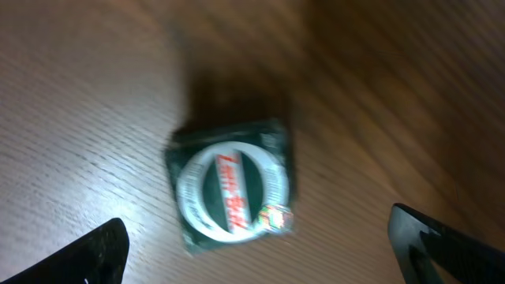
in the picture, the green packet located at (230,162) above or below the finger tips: Above.
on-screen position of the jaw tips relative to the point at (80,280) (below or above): Above.
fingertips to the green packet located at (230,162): 4.1 cm.
